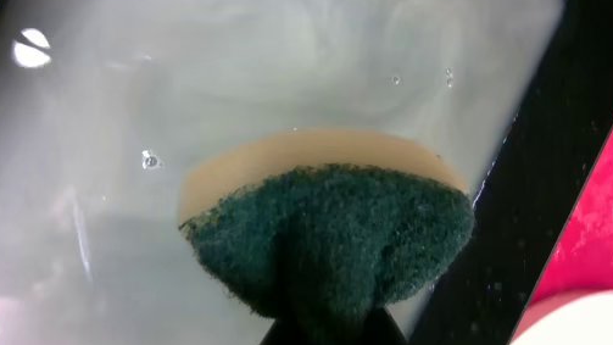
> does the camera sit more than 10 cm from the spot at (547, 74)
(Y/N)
Y
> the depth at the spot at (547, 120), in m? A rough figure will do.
0.15 m
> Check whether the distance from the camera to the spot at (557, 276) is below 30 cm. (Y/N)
Y
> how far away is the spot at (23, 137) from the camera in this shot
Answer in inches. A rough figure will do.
4 in
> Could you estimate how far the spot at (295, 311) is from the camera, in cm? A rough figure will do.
7 cm
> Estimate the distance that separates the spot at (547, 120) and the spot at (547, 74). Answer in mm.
23 mm
